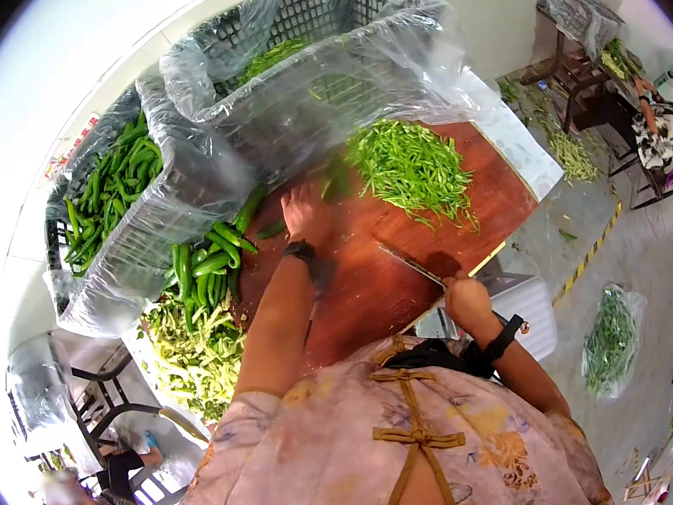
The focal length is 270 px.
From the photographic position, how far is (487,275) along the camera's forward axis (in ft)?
3.893

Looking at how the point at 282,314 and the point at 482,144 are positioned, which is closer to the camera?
the point at 282,314

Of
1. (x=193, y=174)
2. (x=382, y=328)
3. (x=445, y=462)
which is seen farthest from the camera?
(x=382, y=328)

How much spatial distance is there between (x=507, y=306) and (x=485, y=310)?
0.490m

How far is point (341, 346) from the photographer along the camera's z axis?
49.7cm

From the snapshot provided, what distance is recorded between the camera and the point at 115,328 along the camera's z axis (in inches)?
17.39

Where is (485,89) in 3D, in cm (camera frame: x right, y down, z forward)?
(39.8, -45.3, 54.4)

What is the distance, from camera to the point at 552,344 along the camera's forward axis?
67.1 cm

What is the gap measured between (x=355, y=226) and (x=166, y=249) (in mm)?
390

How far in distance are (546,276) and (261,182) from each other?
1487 millimetres

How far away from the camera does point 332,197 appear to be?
0.544 metres

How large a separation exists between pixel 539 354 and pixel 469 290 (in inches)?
24.61

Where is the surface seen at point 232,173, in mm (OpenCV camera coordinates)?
(-202, -154, 477)

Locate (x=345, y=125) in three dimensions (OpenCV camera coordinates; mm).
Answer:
(19, -280, 543)

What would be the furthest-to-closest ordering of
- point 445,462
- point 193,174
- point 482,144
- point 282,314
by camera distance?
1. point 482,144
2. point 193,174
3. point 282,314
4. point 445,462

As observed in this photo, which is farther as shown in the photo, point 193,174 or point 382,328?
point 382,328

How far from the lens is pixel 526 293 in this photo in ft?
2.348

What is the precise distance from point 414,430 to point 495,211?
506 mm

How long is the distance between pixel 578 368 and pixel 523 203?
1532 mm

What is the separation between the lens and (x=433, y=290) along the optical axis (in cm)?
51.9

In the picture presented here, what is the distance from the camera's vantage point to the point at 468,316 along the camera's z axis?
0.366 meters

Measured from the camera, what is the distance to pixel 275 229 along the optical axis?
1.826ft

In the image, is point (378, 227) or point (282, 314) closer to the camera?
point (282, 314)
